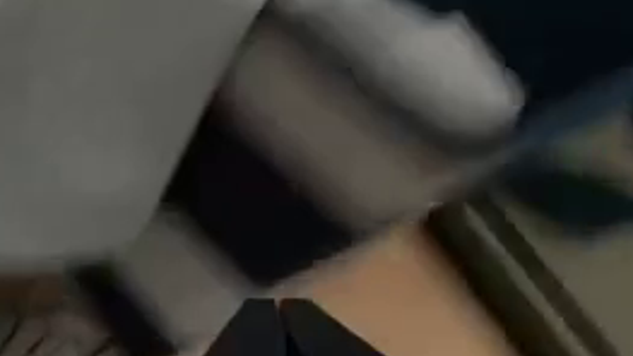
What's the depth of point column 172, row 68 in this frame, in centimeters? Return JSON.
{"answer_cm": 16.6}

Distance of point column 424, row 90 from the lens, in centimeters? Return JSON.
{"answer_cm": 17.0}

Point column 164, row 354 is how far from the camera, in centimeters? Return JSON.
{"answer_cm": 30.3}

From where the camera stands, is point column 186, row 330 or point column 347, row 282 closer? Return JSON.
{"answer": "point column 186, row 330"}

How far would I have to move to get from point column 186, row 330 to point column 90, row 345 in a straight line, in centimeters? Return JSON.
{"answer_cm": 7.8}

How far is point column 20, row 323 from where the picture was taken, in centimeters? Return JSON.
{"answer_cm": 32.4}

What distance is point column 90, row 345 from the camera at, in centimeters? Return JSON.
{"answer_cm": 32.4}

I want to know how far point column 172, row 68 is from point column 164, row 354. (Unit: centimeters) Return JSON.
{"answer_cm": 16.9}

